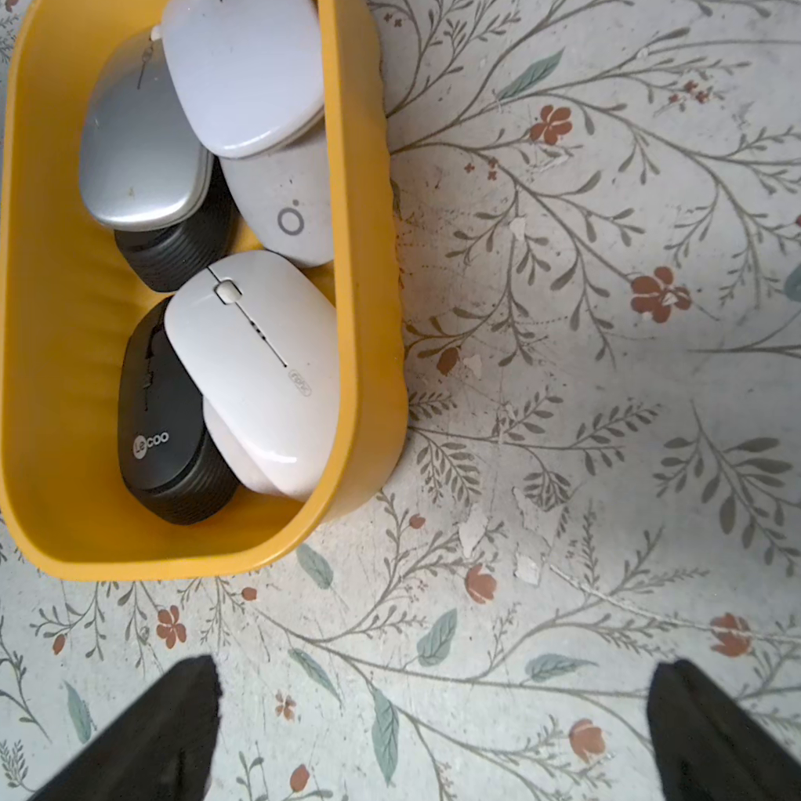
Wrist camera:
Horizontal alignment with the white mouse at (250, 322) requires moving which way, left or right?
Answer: Left, judging by the image.
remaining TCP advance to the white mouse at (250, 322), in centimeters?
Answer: 11.8 cm forward.
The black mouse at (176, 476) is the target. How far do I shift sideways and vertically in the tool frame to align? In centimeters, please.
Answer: The gripper should go 10.7 cm to the left and 3.8 cm down.
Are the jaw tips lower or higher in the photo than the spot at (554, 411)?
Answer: In the photo, the jaw tips appear lower than the spot at (554, 411).
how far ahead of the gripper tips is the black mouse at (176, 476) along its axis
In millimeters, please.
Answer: Around 112 mm to go.
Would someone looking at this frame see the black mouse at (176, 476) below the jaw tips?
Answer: No.
